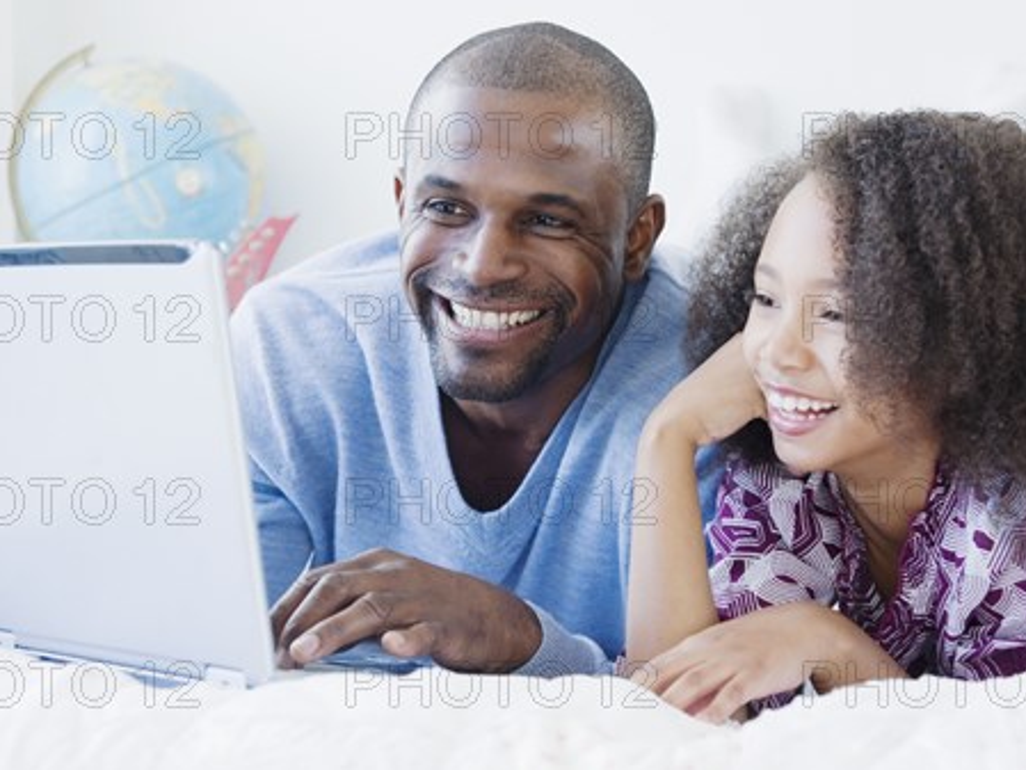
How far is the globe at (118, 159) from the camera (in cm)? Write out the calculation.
Edge pixels: (8, 150), (260, 150)
Actual size ≈ 36.6 cm
Size in pixels = 260 - 8 = 252 px
Focal length ≈ 1750 px
Distance = focal length · actual size / size in pixels = 1750 · 36.6 / 252 = 254.2 cm
